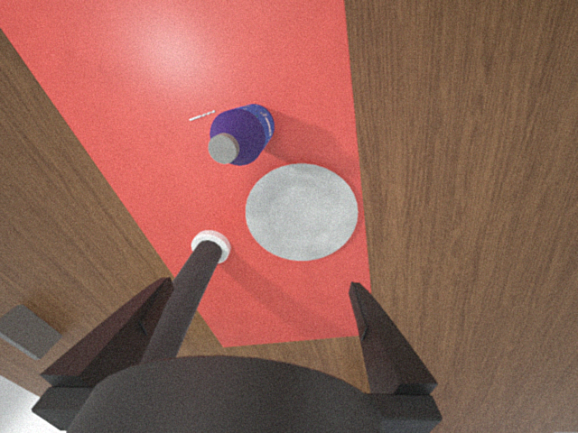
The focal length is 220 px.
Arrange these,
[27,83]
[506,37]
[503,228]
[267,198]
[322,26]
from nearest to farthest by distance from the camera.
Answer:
1. [322,26]
2. [267,198]
3. [506,37]
4. [27,83]
5. [503,228]

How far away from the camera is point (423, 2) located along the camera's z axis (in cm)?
86.4

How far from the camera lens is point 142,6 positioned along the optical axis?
0.319 meters

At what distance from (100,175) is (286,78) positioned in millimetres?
1506

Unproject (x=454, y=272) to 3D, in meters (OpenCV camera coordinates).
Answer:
(1.188, 0.404, 1.556)

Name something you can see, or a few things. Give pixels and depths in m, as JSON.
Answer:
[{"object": "plate", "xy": [301, 212], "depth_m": 0.473}, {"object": "bottle", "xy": [242, 133], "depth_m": 0.251}]

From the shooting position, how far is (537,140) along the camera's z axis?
1.092 m

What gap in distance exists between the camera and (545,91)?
989 mm

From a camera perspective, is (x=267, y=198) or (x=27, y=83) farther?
(x=27, y=83)

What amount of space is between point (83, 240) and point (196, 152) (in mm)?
1806

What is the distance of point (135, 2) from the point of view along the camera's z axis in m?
0.317

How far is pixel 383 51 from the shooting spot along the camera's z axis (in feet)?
3.117

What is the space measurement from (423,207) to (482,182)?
1.054 ft

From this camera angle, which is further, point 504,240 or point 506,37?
point 504,240

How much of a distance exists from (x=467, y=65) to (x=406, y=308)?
165.3 cm

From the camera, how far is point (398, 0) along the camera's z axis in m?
0.866

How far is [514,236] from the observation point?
137.9 centimetres

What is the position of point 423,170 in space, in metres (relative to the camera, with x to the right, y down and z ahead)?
(0.741, -0.257, 1.199)
